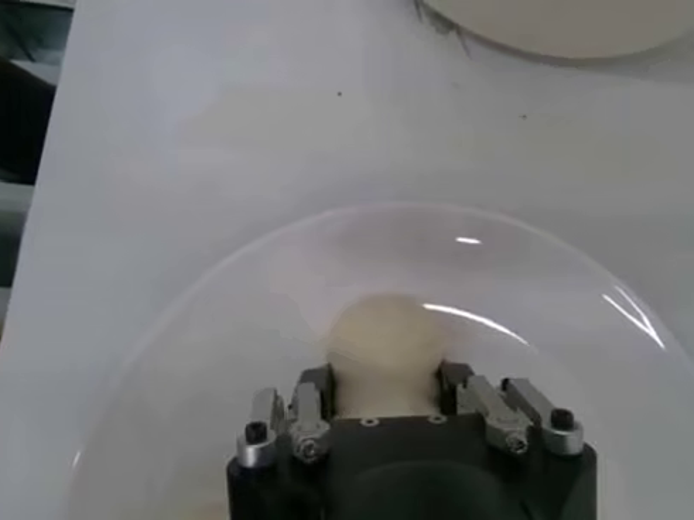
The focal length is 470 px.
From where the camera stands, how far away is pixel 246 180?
0.27 meters

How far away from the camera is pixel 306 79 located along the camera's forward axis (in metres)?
0.28

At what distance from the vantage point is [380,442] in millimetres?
150

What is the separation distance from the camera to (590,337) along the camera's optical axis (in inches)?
9.42

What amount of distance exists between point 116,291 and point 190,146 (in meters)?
0.09

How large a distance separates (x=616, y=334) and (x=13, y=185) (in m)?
0.87

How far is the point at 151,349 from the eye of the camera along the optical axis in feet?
0.73

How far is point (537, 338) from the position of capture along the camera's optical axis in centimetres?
24.3

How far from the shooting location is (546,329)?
0.796 ft

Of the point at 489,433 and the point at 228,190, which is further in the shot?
the point at 228,190

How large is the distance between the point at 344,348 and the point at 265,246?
63 mm

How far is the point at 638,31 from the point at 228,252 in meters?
0.28

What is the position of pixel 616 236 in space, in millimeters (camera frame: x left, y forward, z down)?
(-159, 269, -14)

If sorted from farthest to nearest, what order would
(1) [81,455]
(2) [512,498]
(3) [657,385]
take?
(3) [657,385]
(1) [81,455]
(2) [512,498]

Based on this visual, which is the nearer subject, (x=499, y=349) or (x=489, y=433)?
(x=489, y=433)

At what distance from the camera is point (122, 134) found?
26.6 cm

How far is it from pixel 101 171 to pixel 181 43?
0.294 ft

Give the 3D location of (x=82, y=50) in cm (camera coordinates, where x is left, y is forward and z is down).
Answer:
(15.2, 27.4, -12.0)

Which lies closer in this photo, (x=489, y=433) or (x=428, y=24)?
(x=489, y=433)

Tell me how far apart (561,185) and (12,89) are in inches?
30.21

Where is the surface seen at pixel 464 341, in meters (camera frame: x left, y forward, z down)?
(-0.062, 0.243, 0.043)

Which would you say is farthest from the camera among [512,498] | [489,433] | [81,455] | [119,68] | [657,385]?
[119,68]

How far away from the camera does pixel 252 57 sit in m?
0.28
